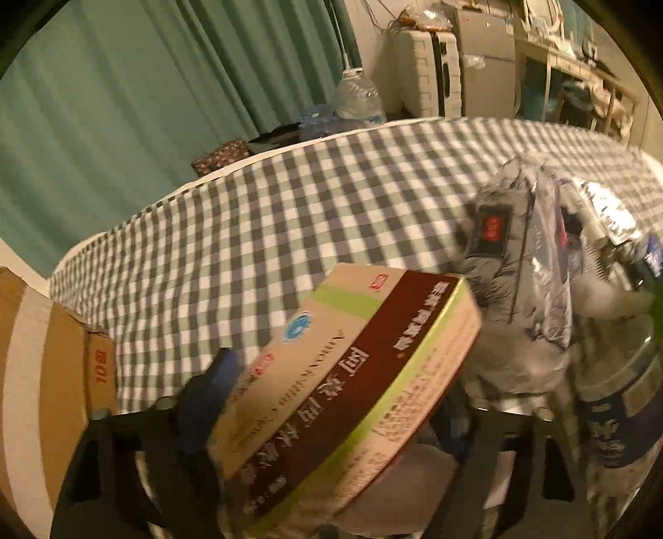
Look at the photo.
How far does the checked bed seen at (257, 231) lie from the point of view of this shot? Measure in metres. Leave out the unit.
0.185

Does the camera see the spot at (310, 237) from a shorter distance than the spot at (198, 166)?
yes

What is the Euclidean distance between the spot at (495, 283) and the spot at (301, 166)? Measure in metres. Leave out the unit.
0.174

